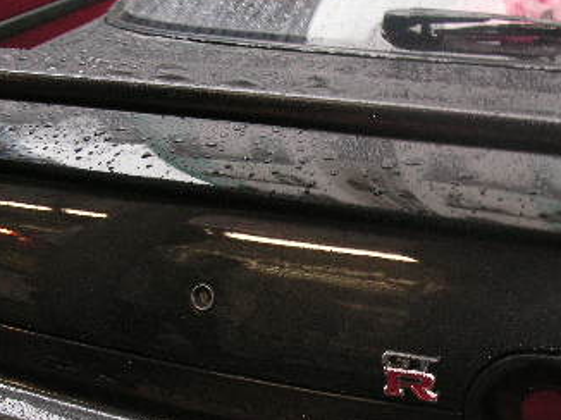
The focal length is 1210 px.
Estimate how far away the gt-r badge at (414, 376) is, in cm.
143.8
